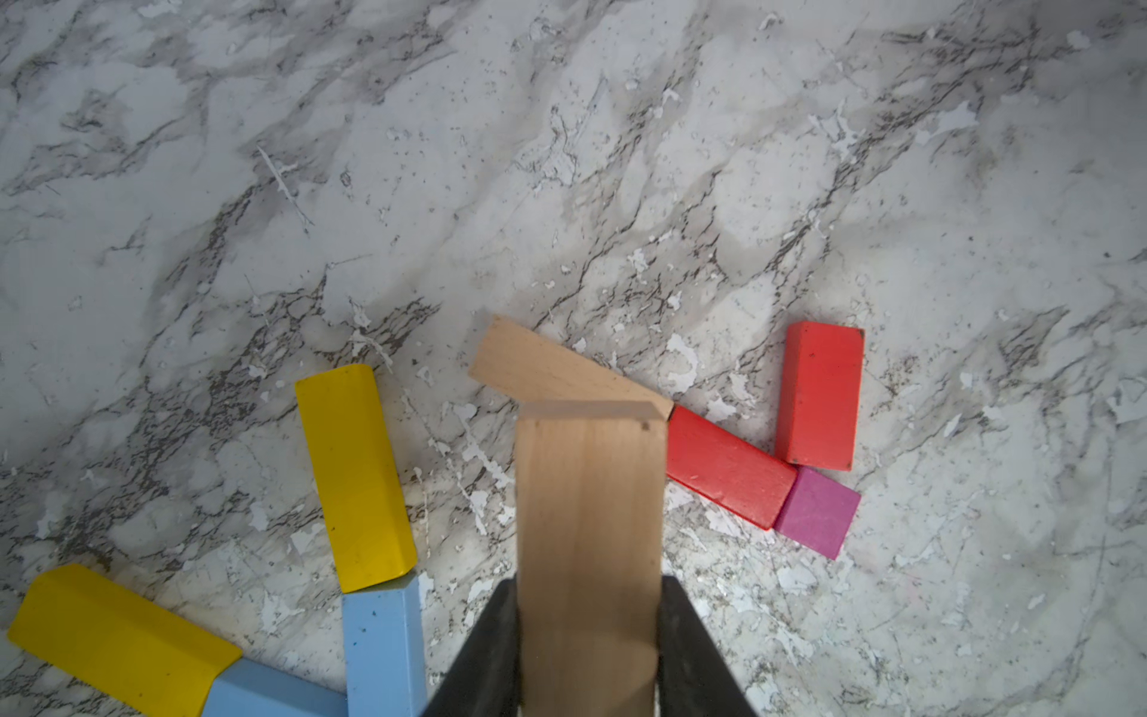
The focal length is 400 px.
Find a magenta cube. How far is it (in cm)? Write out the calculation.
Location: (818, 511)
Edge pixels: (787, 499), (849, 526)
Span in the image = sqrt((849 - 787)^2 + (526 - 499)^2) = 68 px
True span: about 3.0 cm
Distance from the camera = focal length * true span / span in the image = 400 * 3.0 / 68 = 17.6 cm
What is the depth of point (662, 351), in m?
0.196
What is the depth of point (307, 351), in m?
0.194
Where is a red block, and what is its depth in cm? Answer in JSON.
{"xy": [822, 347], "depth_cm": 18.0}
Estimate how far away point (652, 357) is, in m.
0.195
